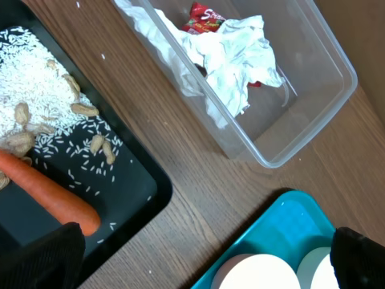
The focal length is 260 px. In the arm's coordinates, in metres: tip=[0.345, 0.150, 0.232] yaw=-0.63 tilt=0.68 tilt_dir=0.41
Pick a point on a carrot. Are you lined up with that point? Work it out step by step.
Carrot: at (39, 196)
Spot straight below the gripper: (133, 193)
Offset right in the image ≈ -0.094 m
Offset up in the image ≈ 0.000 m
Image right, in the arm's axes = (cos(yaw), sin(yaw)) = (cos(-0.63), sin(-0.63)) = (0.808, -0.589)
Image up, in the arm's axes = (-sin(yaw), cos(yaw)) = (0.589, 0.808)
Move = offset right · image right + offset up · image up = -0.094 · (0.808, -0.589) + 0.000 · (0.589, 0.808) = (-0.076, 0.055) m
New position = tip + move = (0.345, 0.150) + (-0.076, 0.055) = (0.269, 0.205) m
Distance to move = √((-0.076)² + 0.055²) = 0.094 m
Lined up (within 0.02 m)? 0.094 ≥ 0.02, so no
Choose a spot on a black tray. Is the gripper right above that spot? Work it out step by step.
Black tray: at (128, 193)
Spot straight below the gripper: (133, 193)
Offset right in the image ≈ -0.006 m
Offset up in the image ≈ 0.002 m
Image right, in the arm's axes = (cos(yaw), sin(yaw)) = (cos(-0.63), sin(-0.63)) = (0.808, -0.589)
Image up, in the arm's axes = (-sin(yaw), cos(yaw)) = (0.589, 0.808)
Move = offset right · image right + offset up · image up = -0.006 · (0.808, -0.589) + 0.002 · (0.589, 0.808) = (-0.004, 0.005) m
New position = tip + move = (0.345, 0.150) + (-0.004, 0.005) = (0.341, 0.155) m
Distance to move = √((-0.004)² + 0.005²) = 0.006 m
Lined up (within 0.02 m)? 0.006 < 0.02, so yes
